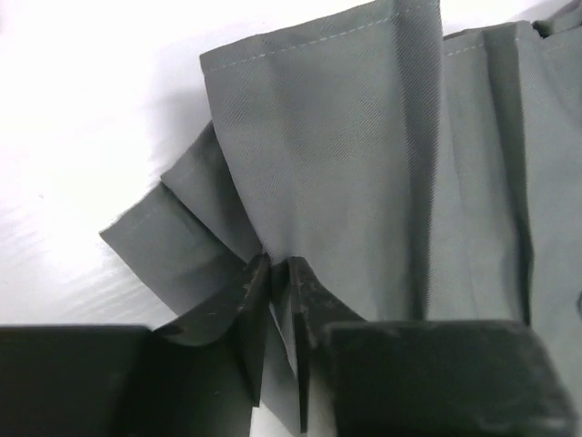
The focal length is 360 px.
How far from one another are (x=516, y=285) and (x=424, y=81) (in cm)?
14.0

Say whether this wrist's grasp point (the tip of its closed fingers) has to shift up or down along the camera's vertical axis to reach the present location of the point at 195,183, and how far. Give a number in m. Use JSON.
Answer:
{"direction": "up", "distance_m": 0.033}

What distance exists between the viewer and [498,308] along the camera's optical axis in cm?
20.6

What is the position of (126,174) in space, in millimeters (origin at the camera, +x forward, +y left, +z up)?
(158, 74, 22)

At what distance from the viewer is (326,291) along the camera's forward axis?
0.101 m

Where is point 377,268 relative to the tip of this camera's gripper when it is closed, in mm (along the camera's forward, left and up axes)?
(11, -44, -4)

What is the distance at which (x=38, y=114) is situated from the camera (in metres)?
0.145

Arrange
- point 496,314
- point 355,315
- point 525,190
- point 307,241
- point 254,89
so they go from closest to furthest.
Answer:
point 355,315 < point 254,89 < point 307,241 < point 525,190 < point 496,314

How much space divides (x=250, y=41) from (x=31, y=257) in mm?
129

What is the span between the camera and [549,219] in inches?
7.32

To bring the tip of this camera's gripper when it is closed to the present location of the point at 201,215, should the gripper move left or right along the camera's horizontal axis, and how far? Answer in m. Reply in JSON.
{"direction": "left", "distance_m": 0.033}

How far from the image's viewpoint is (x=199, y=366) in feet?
0.154

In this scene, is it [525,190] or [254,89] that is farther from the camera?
[525,190]

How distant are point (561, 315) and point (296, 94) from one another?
0.210 m

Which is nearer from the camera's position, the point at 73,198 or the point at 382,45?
the point at 382,45

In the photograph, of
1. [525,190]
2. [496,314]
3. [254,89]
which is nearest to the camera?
[254,89]

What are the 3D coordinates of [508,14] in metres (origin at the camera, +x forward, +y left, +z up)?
(0.201, -0.123, 0.119)

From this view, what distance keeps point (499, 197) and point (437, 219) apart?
0.070m

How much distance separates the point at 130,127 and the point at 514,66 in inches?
6.83

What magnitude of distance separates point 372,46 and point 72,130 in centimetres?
12.6

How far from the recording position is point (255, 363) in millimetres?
103

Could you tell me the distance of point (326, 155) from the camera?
13.8cm

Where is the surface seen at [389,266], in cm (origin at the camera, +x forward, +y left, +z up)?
(16.1, -4.3, -1.9)

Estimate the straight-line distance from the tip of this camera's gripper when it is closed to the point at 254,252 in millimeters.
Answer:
14

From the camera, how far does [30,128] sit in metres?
0.145

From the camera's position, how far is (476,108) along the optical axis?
17.6 cm

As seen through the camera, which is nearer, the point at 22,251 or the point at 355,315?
the point at 355,315
